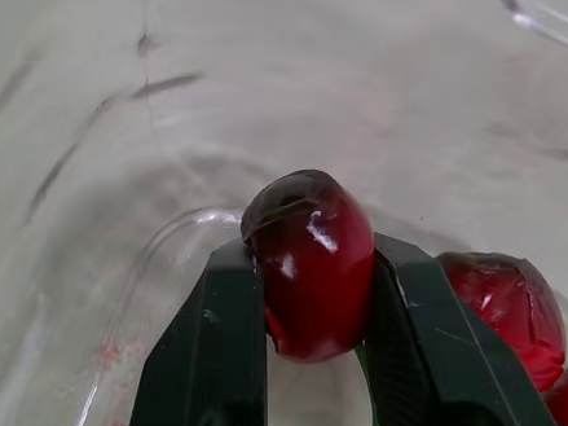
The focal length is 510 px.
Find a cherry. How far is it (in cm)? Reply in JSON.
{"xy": [308, 235], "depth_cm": 8.0}
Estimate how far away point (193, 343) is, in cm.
6.5
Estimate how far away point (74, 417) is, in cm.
11.4
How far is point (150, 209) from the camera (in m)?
0.13
